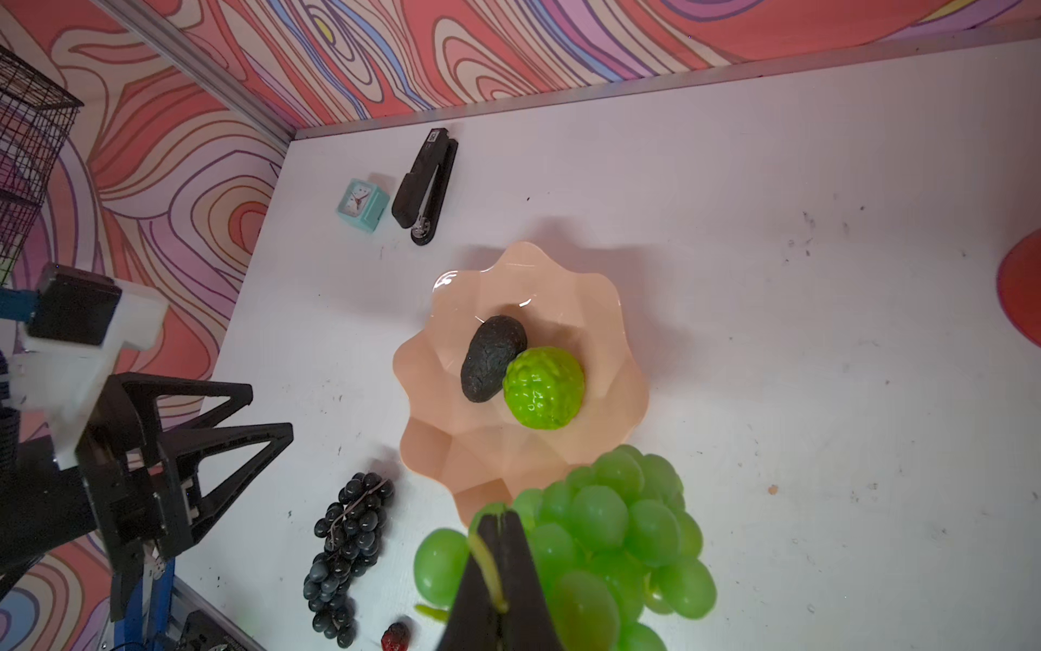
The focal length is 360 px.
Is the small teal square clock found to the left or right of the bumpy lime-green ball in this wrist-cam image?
Left

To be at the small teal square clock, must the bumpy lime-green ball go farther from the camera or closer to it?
Farther

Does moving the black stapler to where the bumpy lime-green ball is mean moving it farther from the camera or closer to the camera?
Closer

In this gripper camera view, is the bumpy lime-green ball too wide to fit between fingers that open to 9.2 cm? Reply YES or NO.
NO

